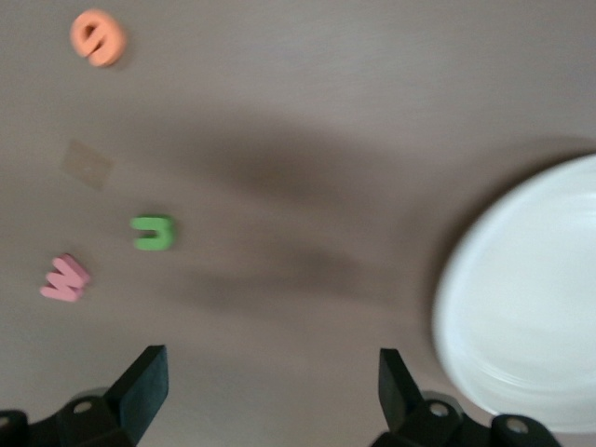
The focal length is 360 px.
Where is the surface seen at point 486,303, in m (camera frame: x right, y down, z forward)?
(0.125, 0.053, 0.241)

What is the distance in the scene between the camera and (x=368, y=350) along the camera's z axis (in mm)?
264

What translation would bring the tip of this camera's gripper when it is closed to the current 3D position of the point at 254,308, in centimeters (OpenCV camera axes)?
(-2.2, 0.0, 9.4)

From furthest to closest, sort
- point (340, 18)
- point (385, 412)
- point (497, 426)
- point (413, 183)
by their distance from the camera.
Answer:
point (413, 183)
point (340, 18)
point (385, 412)
point (497, 426)

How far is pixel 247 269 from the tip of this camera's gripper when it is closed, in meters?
0.093

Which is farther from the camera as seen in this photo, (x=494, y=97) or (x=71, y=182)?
(x=71, y=182)

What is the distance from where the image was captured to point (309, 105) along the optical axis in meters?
0.215

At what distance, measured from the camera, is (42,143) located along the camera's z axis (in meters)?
0.227

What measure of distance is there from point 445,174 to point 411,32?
0.085 m

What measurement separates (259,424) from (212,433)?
0.040m

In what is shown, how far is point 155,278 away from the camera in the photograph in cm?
25.3

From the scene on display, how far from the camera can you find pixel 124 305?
0.261 meters

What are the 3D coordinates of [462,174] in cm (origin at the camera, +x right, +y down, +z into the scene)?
(10.1, -3.1, 22.3)

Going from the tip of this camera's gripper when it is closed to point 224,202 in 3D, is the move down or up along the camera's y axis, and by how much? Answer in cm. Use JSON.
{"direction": "up", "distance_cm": 7.4}

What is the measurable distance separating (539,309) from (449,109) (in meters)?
0.149

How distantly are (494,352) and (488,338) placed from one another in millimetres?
13

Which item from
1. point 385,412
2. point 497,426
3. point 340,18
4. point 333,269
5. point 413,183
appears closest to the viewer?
point 497,426

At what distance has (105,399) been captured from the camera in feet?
0.368

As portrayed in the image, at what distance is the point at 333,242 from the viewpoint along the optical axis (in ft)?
0.788

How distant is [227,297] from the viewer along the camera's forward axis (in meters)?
0.256

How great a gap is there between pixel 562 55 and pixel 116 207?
285 mm

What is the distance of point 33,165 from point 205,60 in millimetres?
133

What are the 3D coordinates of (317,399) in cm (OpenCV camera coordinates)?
(1.3, 13.5, 27.8)

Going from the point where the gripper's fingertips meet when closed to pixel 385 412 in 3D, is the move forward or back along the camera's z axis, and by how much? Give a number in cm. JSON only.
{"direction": "back", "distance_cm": 2.7}

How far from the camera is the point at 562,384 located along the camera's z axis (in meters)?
0.256

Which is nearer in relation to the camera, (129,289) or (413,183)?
(413,183)

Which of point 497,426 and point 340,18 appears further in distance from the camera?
point 340,18
